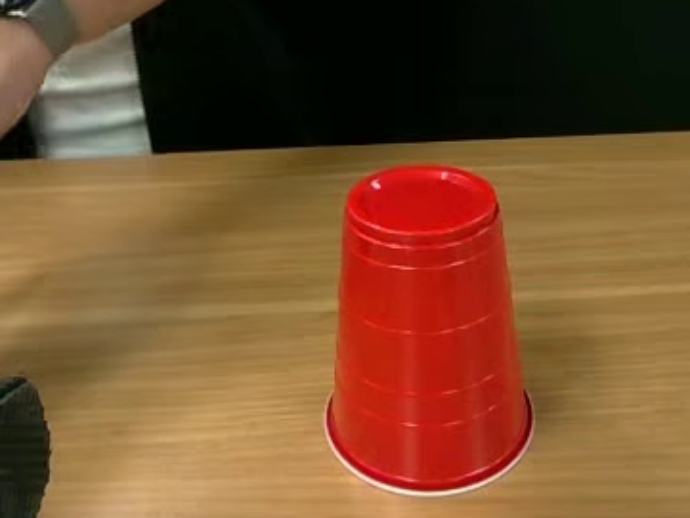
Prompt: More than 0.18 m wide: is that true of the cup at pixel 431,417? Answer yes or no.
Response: no

